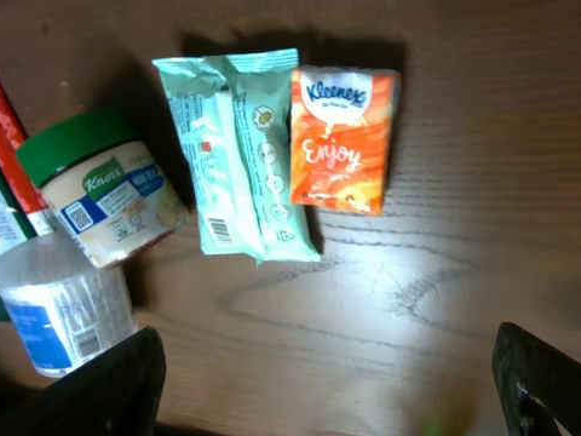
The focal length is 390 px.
* **the jar located at column 87, row 161 grasp width:** 6.2 centimeters
* **camera range to the green pack located at column 226, row 91:** 20.8 centimeters
* **viewer distance to the jar located at column 87, row 161:** 21.6 centimeters
